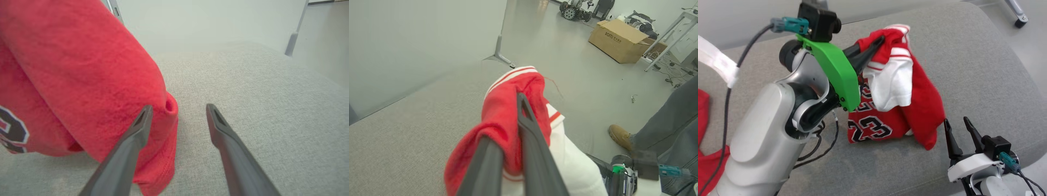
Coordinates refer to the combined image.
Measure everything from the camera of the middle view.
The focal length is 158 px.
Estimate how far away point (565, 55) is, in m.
1.762
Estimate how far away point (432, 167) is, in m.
0.305
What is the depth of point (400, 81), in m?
0.707
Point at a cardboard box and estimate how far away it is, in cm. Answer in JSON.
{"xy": [619, 39], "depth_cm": 186.3}
